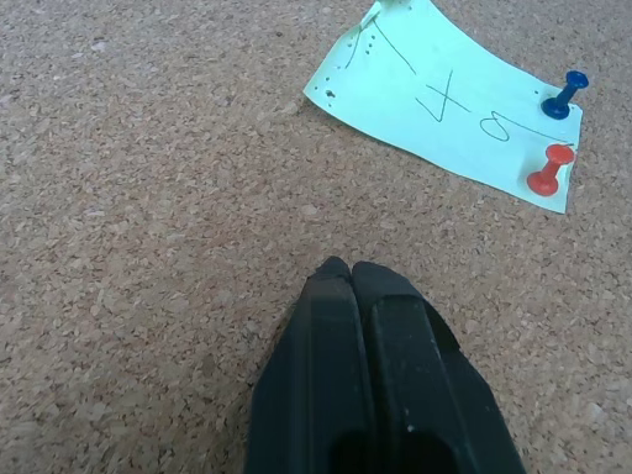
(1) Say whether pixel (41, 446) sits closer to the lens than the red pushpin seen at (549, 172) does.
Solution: Yes.
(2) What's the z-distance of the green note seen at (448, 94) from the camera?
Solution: 0.147m.
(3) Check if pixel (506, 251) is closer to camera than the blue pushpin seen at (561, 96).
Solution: Yes.
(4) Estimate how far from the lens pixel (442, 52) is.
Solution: 0.154m.
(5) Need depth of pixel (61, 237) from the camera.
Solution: 0.106m.
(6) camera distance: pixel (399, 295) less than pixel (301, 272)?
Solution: Yes.
